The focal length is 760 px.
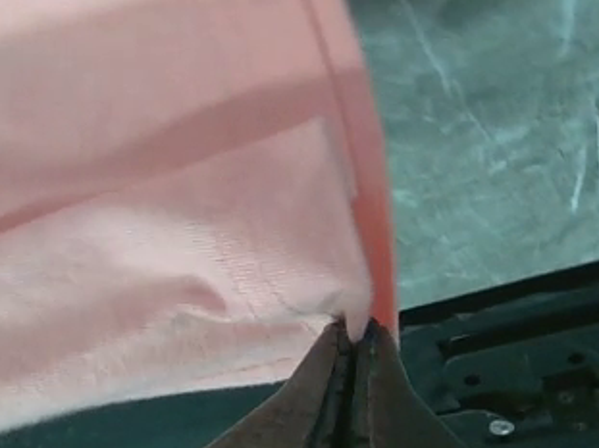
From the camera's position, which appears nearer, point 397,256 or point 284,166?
point 284,166

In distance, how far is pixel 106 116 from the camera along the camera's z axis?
22.8 cm

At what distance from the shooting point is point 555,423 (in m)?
0.29

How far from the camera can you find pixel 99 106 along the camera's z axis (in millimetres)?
226

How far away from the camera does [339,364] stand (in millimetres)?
121

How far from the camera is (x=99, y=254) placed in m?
0.24

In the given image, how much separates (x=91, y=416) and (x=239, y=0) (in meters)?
0.21

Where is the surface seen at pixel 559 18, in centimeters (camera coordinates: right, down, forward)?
(7.0, -5.6, 20.0)

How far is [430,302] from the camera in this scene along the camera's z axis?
0.28 meters

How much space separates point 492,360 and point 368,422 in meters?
0.20

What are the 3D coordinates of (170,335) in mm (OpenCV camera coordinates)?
(-40, 36, 245)

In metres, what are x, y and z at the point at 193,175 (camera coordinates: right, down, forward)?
(-0.030, -0.014, 0.227)

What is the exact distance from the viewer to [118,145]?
9.12 inches

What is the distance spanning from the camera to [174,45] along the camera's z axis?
0.21 metres

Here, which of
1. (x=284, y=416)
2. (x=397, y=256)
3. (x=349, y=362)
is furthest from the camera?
(x=397, y=256)

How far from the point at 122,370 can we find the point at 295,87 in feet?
0.37

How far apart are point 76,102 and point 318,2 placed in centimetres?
8.2

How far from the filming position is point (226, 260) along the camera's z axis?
230 millimetres

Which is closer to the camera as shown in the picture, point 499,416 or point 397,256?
point 397,256

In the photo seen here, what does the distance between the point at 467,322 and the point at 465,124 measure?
0.08m

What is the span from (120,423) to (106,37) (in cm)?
18.4

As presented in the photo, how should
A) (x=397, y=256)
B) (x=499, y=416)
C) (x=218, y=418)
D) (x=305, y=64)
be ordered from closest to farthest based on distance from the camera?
(x=305, y=64)
(x=397, y=256)
(x=499, y=416)
(x=218, y=418)

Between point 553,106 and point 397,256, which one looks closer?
point 553,106
